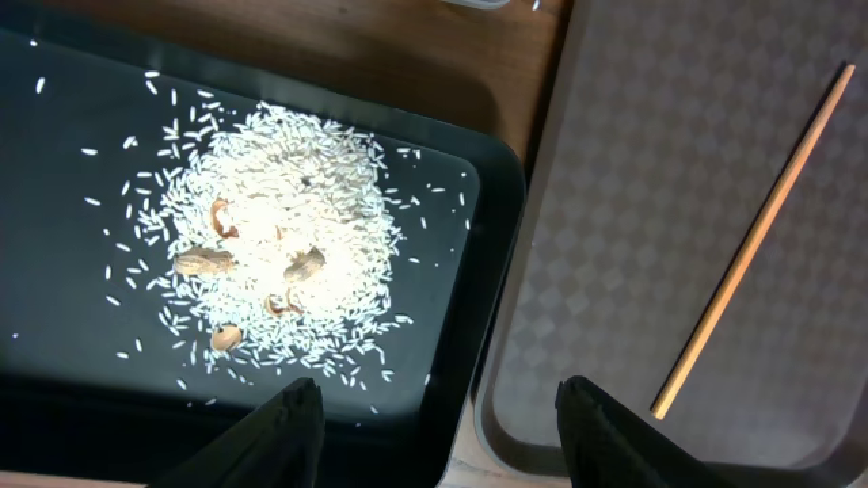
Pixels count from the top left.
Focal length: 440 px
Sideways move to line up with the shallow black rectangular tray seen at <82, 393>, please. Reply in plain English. About 17.7 cm left.
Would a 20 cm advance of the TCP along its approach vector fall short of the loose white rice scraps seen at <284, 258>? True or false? false
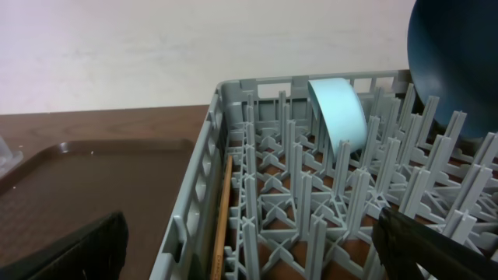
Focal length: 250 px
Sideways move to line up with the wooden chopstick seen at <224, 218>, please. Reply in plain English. About 2.6 cm left.
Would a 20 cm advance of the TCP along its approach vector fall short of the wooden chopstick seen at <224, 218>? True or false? false
